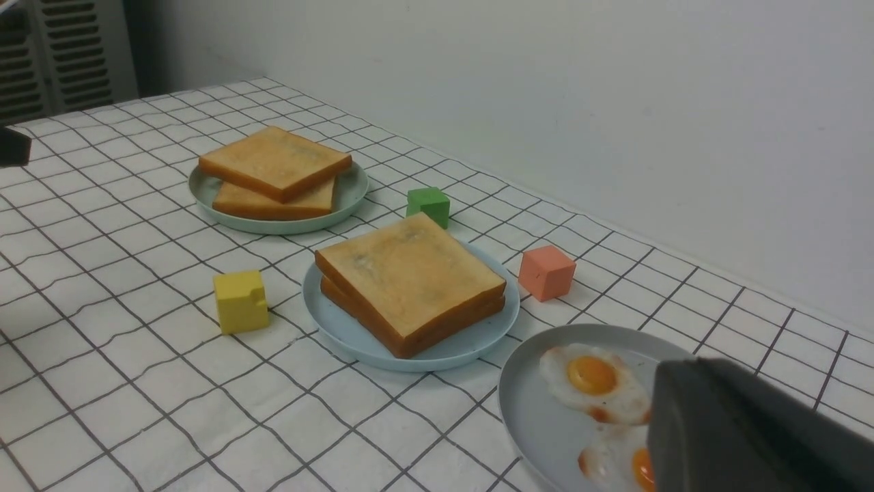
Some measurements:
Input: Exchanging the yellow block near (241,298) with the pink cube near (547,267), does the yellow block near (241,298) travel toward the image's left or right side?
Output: right
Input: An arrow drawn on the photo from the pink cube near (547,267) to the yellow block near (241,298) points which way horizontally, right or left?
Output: left
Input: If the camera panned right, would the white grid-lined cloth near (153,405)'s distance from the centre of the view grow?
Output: yes
